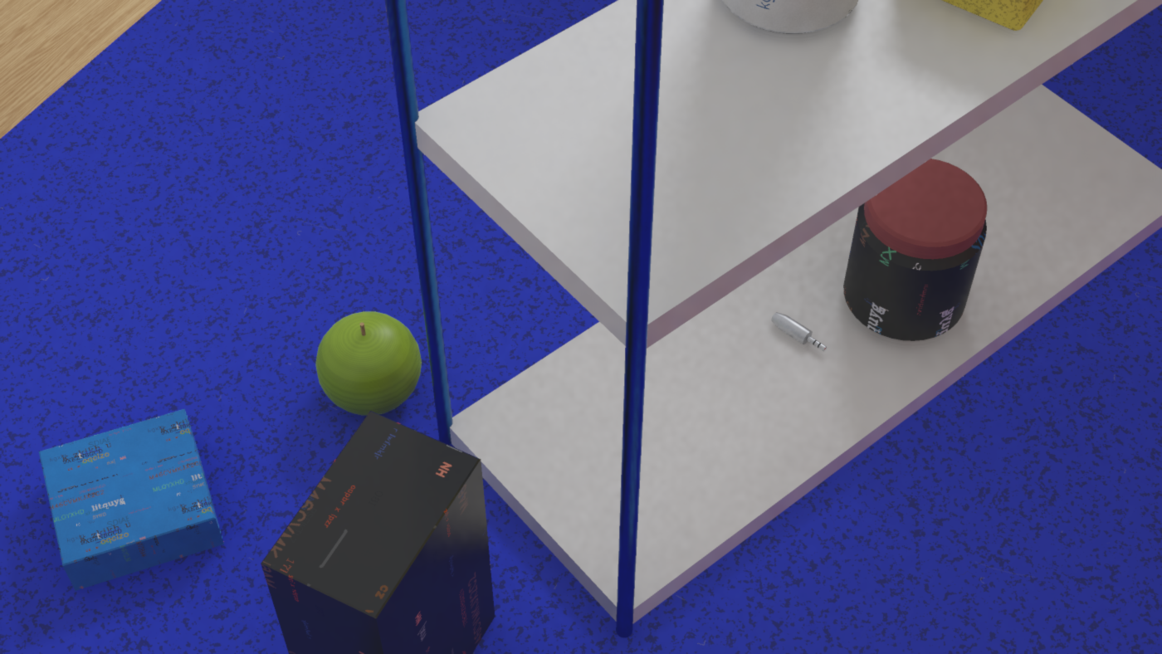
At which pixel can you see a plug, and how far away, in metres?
(795, 329), 1.040 metres

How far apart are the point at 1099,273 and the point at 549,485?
0.404 m

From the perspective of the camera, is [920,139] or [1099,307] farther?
[1099,307]

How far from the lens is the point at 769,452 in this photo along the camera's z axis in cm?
99.5

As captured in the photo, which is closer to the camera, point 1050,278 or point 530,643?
point 530,643

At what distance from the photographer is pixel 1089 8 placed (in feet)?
2.784

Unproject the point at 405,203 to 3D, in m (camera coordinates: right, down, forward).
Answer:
(-0.121, -0.085, 1.141)

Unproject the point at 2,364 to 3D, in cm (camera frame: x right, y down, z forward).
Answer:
(-36.9, 2.4, 105.8)

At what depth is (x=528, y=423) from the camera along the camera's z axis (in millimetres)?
1008

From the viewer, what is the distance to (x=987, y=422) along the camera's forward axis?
103.0 cm

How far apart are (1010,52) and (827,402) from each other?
271mm

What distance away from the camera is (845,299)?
1.059 m

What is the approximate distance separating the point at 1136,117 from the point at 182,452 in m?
0.705

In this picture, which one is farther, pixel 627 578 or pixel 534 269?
pixel 534 269

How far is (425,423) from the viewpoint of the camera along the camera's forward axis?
1.030 metres

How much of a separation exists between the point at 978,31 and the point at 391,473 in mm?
368

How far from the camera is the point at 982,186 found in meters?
1.127

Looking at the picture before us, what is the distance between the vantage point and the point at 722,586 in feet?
3.150
